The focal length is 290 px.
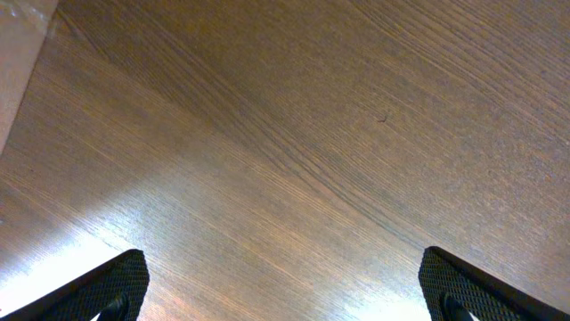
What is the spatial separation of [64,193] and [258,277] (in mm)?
263

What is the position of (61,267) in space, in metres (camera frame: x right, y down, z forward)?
(-0.295, 0.139, 0.376)

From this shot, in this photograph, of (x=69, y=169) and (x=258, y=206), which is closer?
(x=258, y=206)

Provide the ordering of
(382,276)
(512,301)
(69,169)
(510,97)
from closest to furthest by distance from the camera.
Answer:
(512,301), (510,97), (382,276), (69,169)

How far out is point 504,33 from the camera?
270mm

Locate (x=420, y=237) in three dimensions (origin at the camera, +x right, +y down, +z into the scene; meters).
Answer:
(0.146, 0.083, 0.313)

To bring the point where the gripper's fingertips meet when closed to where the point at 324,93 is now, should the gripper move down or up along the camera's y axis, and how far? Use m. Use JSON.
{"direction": "up", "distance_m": 0.104}

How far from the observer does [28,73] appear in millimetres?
335

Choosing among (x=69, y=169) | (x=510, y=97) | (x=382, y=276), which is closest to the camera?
(x=510, y=97)

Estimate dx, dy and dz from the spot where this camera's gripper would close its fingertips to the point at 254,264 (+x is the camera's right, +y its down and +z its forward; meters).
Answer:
(-0.037, 0.088, 0.246)

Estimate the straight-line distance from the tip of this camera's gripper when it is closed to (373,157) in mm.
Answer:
232

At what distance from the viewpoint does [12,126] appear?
0.349m

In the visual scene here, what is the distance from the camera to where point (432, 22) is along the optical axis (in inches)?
10.88

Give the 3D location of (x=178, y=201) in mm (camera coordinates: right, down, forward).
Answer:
(-127, 47, 340)

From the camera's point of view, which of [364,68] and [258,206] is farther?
[258,206]

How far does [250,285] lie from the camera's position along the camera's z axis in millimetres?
347

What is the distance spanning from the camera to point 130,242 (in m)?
0.357

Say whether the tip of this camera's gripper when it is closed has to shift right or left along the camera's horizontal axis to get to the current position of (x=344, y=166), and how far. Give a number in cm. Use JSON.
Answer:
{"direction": "right", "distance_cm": 6.3}

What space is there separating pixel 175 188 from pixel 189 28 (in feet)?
0.582

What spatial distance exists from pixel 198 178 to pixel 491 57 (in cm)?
32.6

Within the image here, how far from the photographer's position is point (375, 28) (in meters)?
0.283

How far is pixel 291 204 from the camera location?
0.324 metres

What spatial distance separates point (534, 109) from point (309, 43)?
229 millimetres

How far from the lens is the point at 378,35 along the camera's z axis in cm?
28.4

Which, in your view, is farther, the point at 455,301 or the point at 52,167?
the point at 52,167

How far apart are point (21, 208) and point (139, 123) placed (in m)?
0.204

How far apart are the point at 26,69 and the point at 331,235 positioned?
403mm
